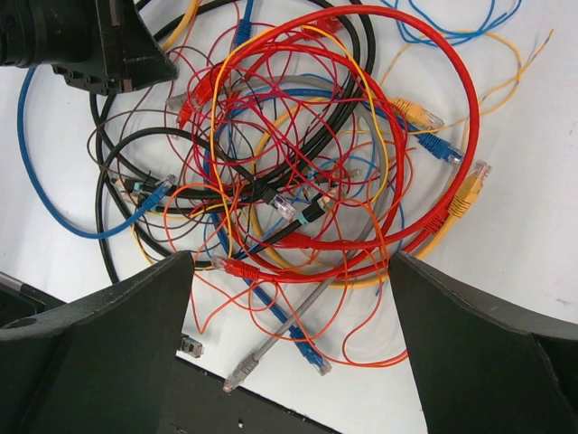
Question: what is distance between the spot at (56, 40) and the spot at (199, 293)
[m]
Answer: 0.230

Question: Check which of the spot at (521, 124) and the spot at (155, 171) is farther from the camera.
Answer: spot at (155, 171)

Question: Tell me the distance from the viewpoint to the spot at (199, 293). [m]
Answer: 0.342

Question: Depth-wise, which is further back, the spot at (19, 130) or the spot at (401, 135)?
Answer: spot at (19, 130)

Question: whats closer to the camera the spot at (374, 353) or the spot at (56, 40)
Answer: spot at (56, 40)

